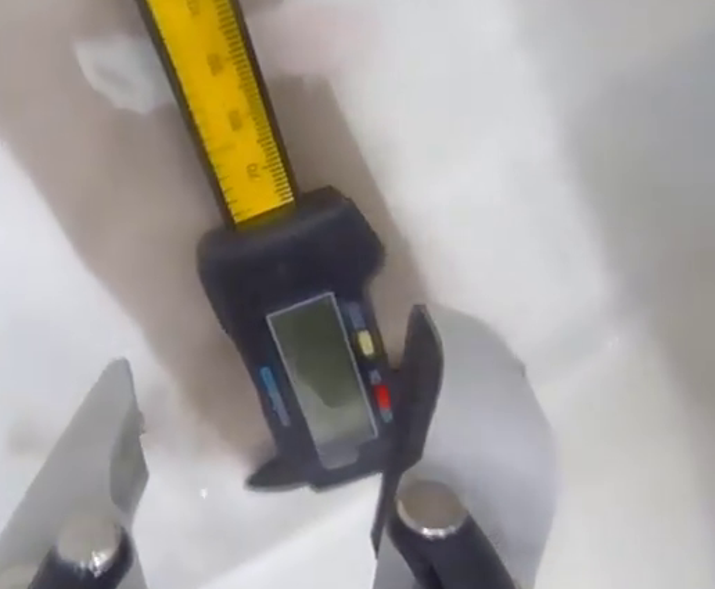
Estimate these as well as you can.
The vector from the spot at pixel x=610, y=298 to the caliper @ x=204, y=74 has a length of 4.4 inches.
The depth at the caliper @ x=204, y=74 is 4.6 inches.
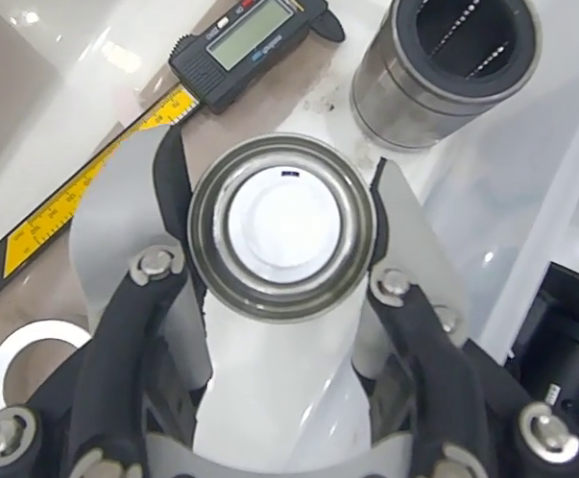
The vector from the spot at pixel x=211, y=322 to the spot at pixel x=213, y=447 has a length of 2.0 inches.
The depth at the spot at pixel x=211, y=322 is 8.0 inches.
